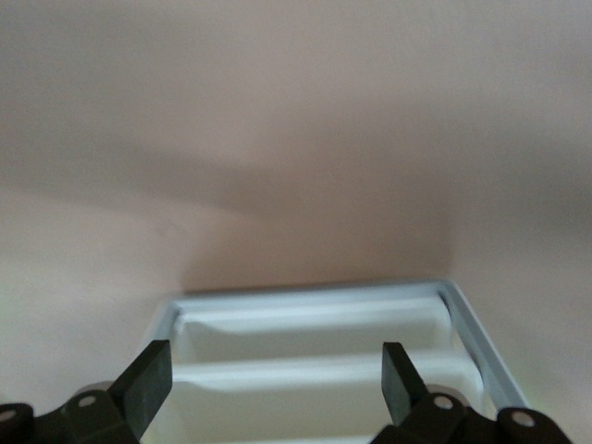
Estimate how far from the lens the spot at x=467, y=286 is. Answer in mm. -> The camera is 356 millimeters from the spot at x=467, y=286.
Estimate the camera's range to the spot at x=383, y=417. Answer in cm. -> 31.3 centimeters.
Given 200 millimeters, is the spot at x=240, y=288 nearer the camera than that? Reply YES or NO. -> NO
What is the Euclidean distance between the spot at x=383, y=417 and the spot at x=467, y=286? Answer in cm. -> Roughly 15.0 centimeters.
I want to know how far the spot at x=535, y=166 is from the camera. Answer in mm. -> Depth: 290 millimeters.
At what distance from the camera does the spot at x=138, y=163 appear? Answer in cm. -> Close to 29.1 centimeters.
